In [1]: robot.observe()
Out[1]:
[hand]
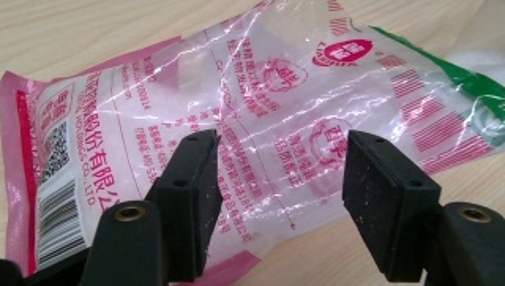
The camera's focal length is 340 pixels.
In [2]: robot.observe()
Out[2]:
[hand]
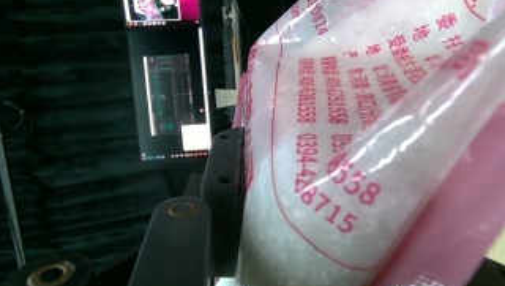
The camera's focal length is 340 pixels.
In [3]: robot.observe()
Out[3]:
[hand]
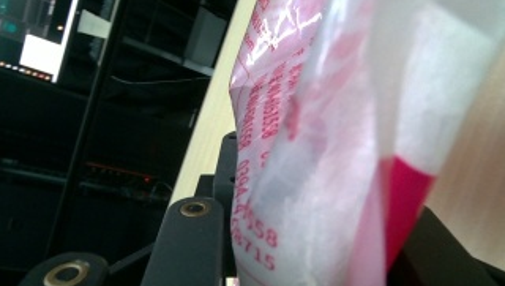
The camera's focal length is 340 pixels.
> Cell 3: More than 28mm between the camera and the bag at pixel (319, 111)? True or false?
True.
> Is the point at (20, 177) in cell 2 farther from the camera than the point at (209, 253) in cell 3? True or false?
True.
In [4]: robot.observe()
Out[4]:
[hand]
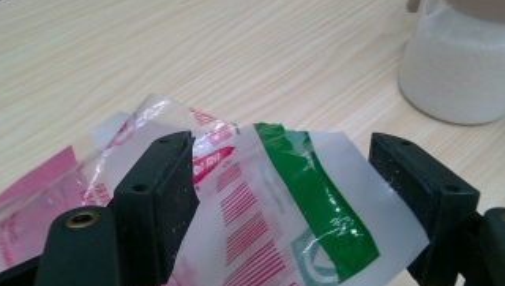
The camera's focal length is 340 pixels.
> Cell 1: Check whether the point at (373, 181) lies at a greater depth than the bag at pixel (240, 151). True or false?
False.
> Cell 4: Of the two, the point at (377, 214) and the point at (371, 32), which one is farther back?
The point at (371, 32).
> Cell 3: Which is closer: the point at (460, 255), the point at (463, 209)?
The point at (460, 255).
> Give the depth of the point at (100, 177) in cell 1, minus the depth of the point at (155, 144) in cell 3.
-1642mm.
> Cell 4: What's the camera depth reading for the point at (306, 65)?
276mm.
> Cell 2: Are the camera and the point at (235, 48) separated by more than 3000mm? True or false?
False.
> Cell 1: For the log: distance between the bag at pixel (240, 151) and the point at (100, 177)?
52mm.
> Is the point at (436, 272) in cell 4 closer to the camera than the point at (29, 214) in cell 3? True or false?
True.
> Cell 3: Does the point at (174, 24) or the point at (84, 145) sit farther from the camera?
The point at (174, 24).
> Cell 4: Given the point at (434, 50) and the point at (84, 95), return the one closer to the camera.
The point at (434, 50).
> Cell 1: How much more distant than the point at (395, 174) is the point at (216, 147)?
29mm.
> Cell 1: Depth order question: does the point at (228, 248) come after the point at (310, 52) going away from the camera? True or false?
False.
